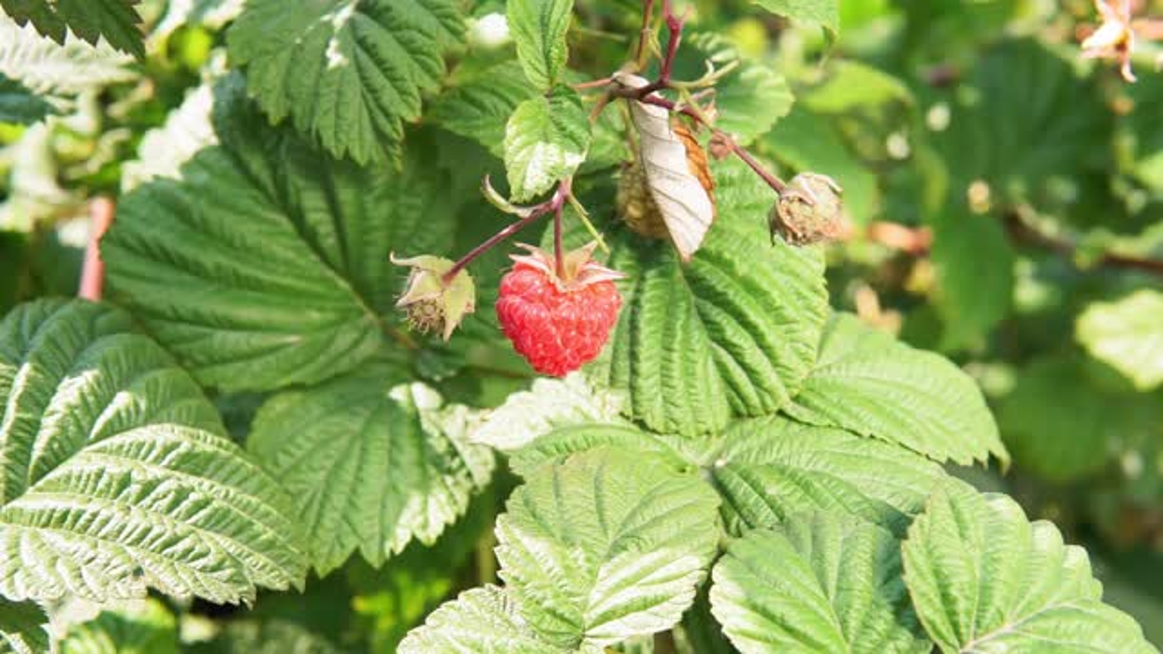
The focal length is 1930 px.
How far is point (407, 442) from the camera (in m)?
0.326
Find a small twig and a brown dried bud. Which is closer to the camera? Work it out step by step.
Small twig: pixel (93, 249), depth: about 38.0 cm
Brown dried bud: pixel (435, 295), depth: about 29.4 cm
Compare the depths: 29.4 < 38.0
Closer to the camera: brown dried bud
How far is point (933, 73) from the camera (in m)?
0.511
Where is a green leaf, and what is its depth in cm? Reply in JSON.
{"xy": [273, 255], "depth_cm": 33.5}
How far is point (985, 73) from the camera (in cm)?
50.4
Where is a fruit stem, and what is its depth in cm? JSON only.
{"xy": [716, 135], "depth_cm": 30.4}
